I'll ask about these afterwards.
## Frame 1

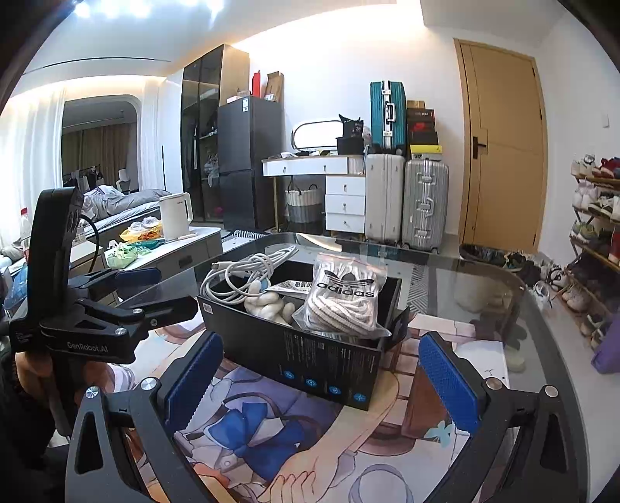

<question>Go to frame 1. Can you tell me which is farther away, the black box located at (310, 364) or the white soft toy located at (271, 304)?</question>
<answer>Looking at the black box located at (310, 364) and the white soft toy located at (271, 304), the one further back is the white soft toy.</answer>
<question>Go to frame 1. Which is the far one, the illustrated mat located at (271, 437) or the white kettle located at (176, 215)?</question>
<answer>Comparing how far the illustrated mat located at (271, 437) and the white kettle located at (176, 215) are from the camera, the farther is the white kettle.</answer>
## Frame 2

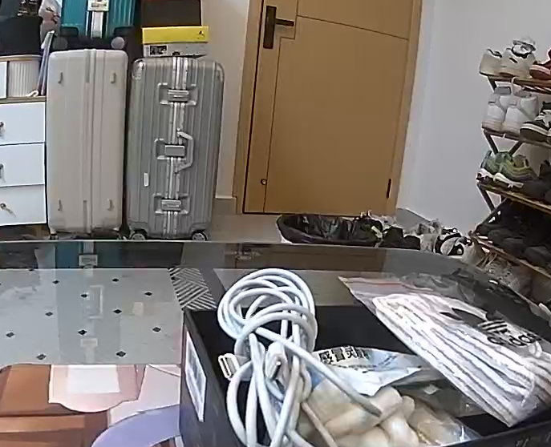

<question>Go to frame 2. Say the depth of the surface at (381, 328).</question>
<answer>The picture puts the surface at (381, 328) at a depth of 26.6 centimeters.</answer>
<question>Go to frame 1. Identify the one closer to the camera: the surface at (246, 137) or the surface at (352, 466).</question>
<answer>Out of the surface at (246, 137) and the surface at (352, 466), closest to the camera is the surface at (352, 466).</answer>
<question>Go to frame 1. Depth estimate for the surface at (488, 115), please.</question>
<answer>The camera sees the surface at (488, 115) at a depth of 143.9 centimeters.</answer>
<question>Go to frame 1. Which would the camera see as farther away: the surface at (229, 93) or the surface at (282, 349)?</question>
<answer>Of the surface at (229, 93) and the surface at (282, 349), the one farther from the camera is the surface at (229, 93).</answer>
